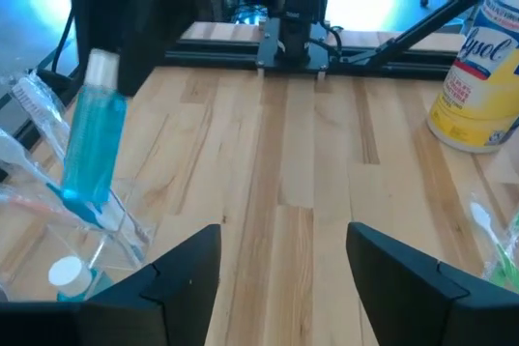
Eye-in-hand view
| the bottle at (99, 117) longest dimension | 0.095 m |
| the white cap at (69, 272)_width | 0.030 m |
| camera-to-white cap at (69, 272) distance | 0.224 m |
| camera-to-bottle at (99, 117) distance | 0.189 m |
